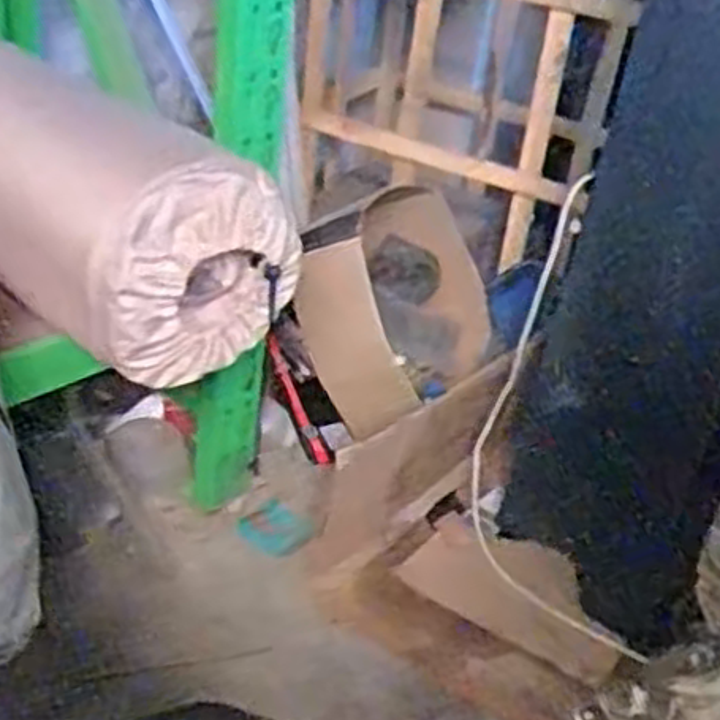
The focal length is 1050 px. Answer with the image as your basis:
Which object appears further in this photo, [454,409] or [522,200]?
[522,200]

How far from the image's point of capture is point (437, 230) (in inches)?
63.58

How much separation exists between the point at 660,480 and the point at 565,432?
0.468 ft

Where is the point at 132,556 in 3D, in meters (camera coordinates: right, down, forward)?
(-0.302, 0.260, 1.386)

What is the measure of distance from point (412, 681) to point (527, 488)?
1.160 ft

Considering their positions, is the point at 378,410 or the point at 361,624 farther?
the point at 378,410

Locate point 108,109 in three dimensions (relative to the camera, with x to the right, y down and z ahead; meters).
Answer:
(-0.301, -0.299, 1.259)

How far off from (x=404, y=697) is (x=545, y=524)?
1.163 feet

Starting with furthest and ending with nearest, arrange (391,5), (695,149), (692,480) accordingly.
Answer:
1. (391,5)
2. (692,480)
3. (695,149)

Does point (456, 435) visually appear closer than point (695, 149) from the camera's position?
No

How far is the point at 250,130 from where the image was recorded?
1.194 meters

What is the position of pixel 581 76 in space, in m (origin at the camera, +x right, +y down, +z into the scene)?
(0.356, -0.455, 1.706)

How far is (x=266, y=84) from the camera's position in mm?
1170

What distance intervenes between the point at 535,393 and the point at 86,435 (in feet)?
2.080

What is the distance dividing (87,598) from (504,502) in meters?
0.593

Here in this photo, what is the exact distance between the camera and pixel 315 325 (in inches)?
59.59

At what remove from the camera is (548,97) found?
5.128 feet

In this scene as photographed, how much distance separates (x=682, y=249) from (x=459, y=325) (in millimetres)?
401

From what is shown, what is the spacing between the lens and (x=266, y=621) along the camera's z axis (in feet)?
4.411

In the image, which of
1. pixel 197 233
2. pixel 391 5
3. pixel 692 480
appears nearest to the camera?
pixel 197 233

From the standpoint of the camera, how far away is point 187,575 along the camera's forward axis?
1383 millimetres

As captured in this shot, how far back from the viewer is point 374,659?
51.72 inches

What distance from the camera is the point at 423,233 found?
5.228 ft
